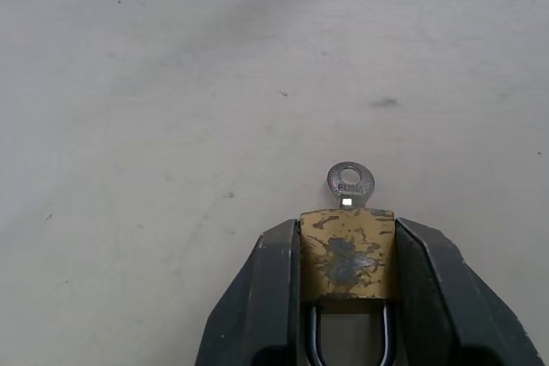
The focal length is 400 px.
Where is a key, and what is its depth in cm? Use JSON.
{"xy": [350, 184], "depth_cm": 11.0}
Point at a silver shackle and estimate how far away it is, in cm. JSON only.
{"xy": [348, 359], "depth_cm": 8.7}
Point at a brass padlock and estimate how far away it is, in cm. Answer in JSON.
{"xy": [348, 256], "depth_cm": 8.9}
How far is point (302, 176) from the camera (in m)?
0.116
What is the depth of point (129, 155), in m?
0.122
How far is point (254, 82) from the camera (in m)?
0.137
